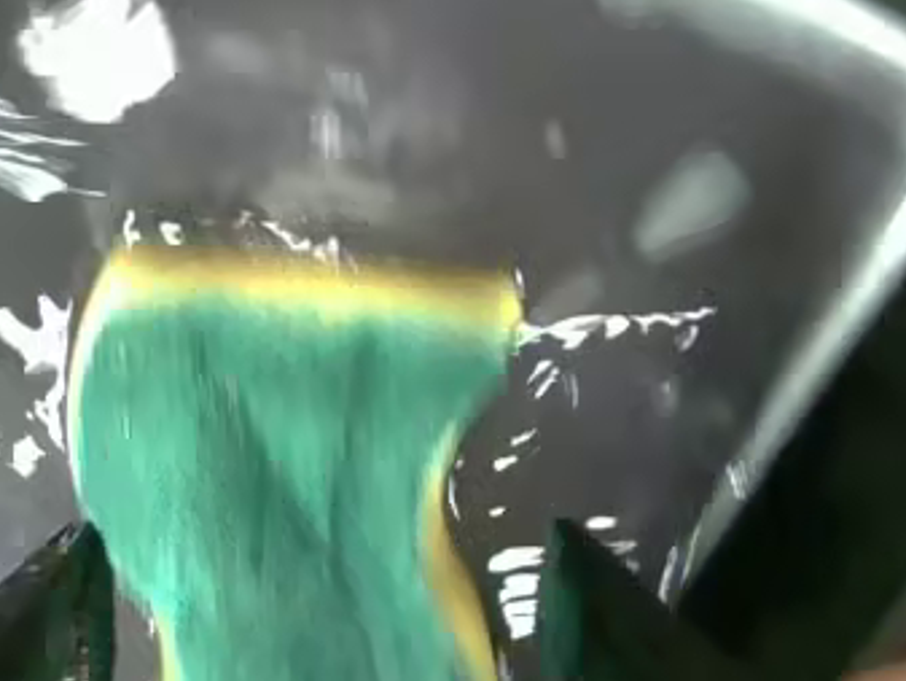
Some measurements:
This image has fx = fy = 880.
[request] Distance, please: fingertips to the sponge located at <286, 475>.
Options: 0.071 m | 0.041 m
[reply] 0.041 m
